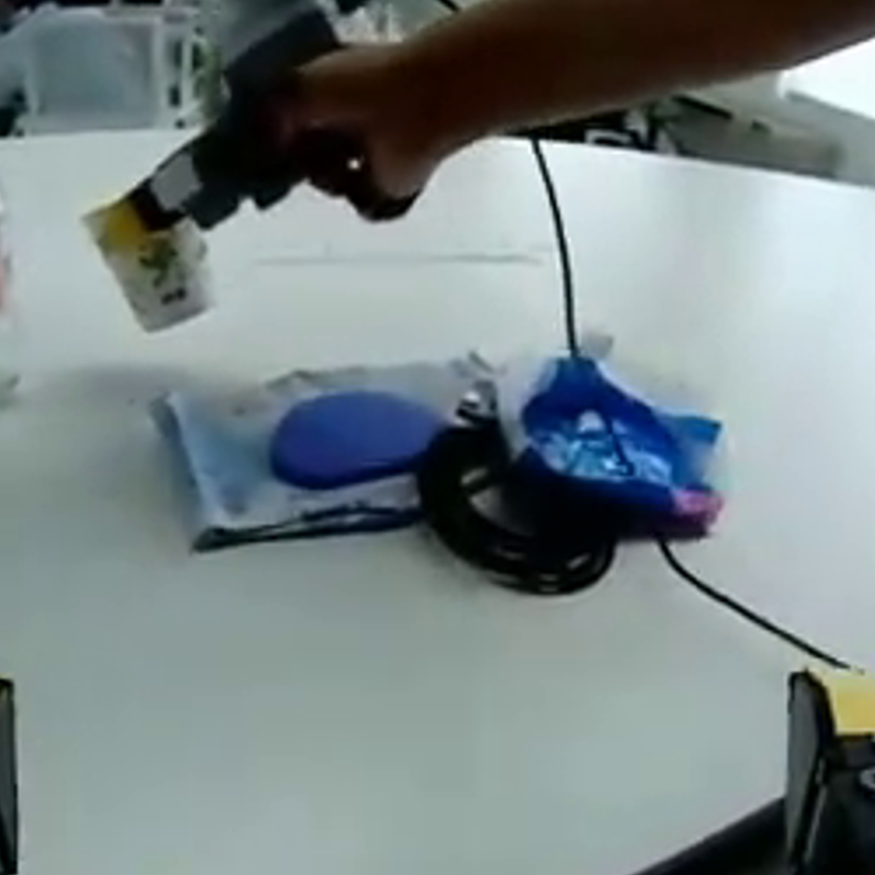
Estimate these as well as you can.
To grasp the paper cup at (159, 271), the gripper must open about 2.2 in.
